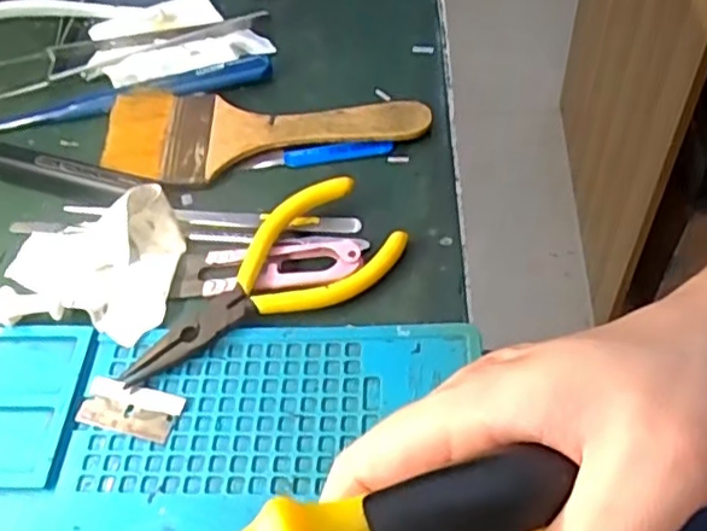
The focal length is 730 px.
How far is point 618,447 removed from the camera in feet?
0.57

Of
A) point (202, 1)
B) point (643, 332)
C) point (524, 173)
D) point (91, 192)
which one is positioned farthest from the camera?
point (524, 173)

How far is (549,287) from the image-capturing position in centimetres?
119.9

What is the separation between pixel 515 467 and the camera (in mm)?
185

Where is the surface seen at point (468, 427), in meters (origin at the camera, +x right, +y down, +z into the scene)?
(0.031, 0.043, 0.195)

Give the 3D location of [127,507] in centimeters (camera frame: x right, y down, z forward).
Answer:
(-8.0, 8.6, 26.1)

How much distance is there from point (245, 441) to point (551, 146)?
124.9cm

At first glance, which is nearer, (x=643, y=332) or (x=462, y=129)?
(x=643, y=332)

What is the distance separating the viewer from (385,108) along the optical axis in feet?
1.21

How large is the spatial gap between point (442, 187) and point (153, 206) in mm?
131

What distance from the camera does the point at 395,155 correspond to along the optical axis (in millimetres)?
361

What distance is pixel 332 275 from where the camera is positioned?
310 millimetres

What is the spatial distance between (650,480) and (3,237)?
30.2 centimetres

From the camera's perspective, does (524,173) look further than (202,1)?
Yes

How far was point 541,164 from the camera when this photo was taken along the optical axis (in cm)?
140.1

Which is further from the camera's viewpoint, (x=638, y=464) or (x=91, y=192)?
(x=91, y=192)

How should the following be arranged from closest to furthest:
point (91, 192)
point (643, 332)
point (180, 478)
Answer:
point (643, 332) → point (180, 478) → point (91, 192)

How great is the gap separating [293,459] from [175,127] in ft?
0.62

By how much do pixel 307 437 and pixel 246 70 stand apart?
0.21 m

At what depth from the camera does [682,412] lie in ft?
0.58

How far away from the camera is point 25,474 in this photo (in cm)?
26.8

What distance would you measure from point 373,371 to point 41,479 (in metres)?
0.13

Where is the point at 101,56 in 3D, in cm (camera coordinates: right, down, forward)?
(-14.3, -11.9, 41.8)
